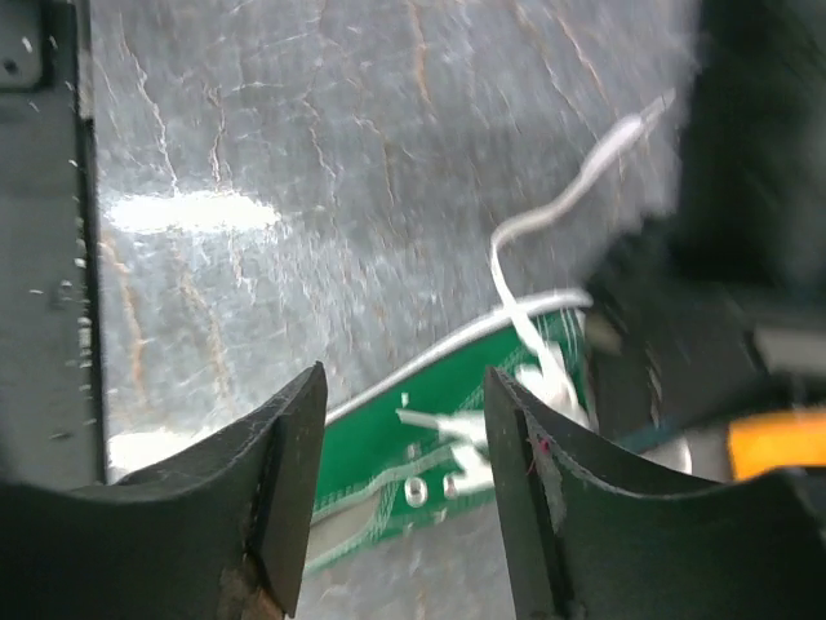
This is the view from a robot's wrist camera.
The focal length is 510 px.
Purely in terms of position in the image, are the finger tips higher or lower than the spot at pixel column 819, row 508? higher
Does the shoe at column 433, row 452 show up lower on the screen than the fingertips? yes
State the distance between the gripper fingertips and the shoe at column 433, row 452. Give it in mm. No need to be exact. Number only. 84
